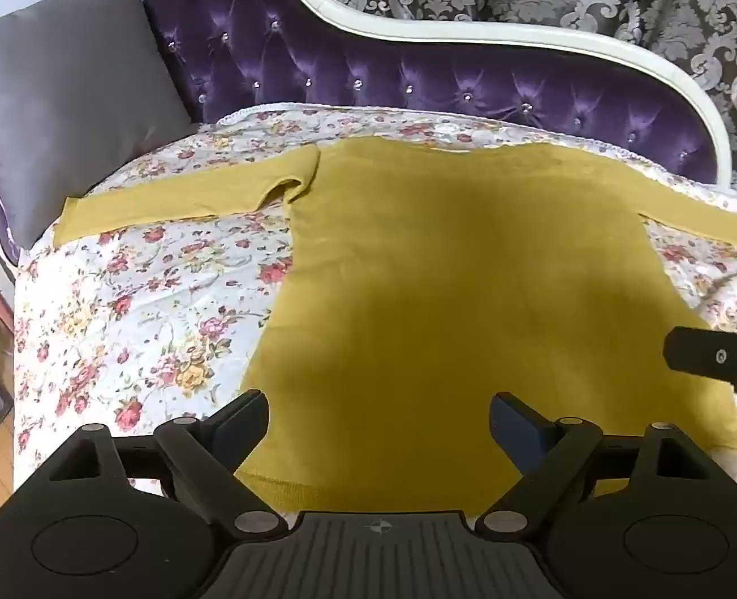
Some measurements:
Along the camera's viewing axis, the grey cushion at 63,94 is 428mm out.
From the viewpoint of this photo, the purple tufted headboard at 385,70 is 657mm away.
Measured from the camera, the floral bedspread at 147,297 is 345mm away.
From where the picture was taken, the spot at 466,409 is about 271mm away.
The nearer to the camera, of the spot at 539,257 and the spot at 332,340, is the spot at 332,340.
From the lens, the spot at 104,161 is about 517mm away.
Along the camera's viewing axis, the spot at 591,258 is 385mm out.
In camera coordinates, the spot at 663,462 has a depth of 75mm.
